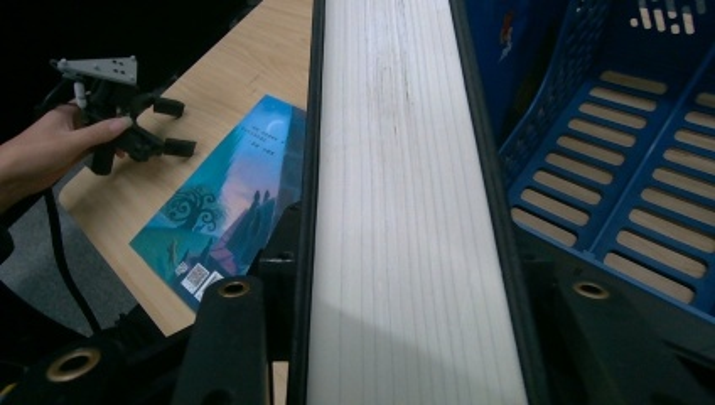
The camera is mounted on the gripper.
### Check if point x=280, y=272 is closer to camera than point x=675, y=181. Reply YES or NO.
YES

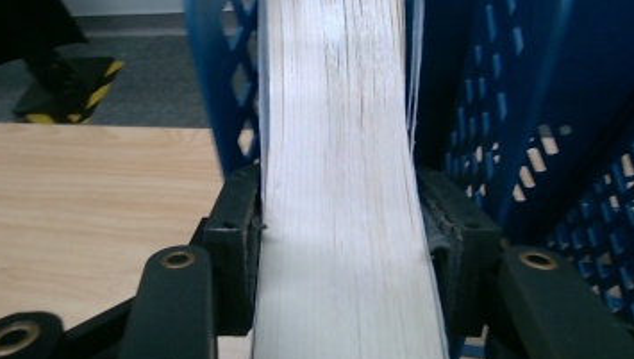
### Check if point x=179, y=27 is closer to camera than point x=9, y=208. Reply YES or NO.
NO

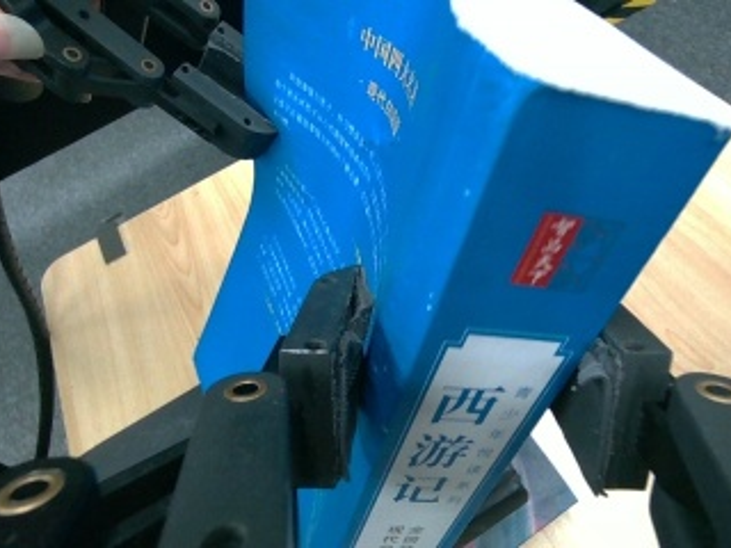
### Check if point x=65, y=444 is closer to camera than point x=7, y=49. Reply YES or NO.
NO

